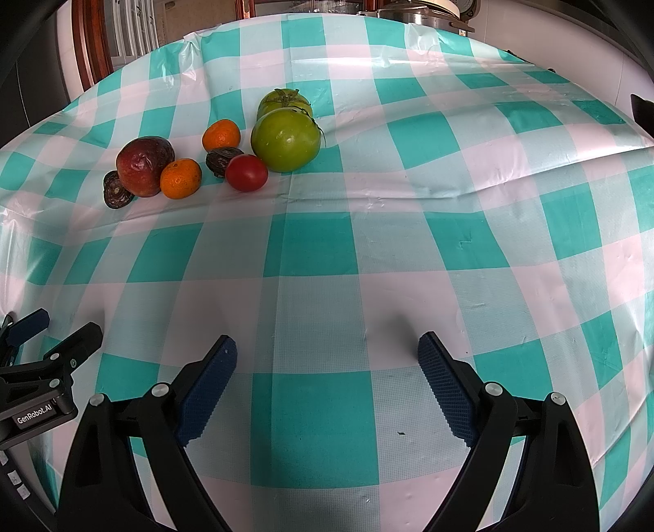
When the checked cloth at (x=409, y=246) and the surface at (x=158, y=389) are compared by distance to the camera, the closer is the surface at (x=158, y=389).
Between the surface at (x=275, y=215) and the surface at (x=424, y=420), the one more in the foreground is the surface at (x=424, y=420).
The actual distance between the checked cloth at (x=409, y=246) and the surface at (x=353, y=125) is close to 16 centimeters.
Relative to the camera, the surface at (x=314, y=342) sits at a depth of 12 centimeters.
Of the surface at (x=490, y=206) and the surface at (x=189, y=303), the shallower in depth is the surface at (x=189, y=303).
Relative to the camera, the surface at (x=353, y=125) sits at a depth of 24 centimeters.
distance from the surface at (x=158, y=389) to the surface at (x=314, y=342) is roughly 8 centimeters
